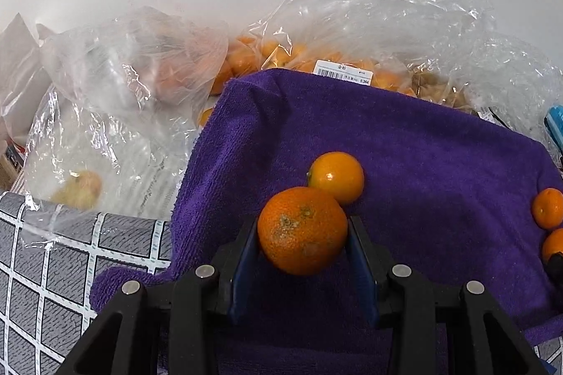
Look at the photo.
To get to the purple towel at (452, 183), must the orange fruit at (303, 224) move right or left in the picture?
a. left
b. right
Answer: b
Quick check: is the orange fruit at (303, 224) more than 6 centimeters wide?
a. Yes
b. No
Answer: b
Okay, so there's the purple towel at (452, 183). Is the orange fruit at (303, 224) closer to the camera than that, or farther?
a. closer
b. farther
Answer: a
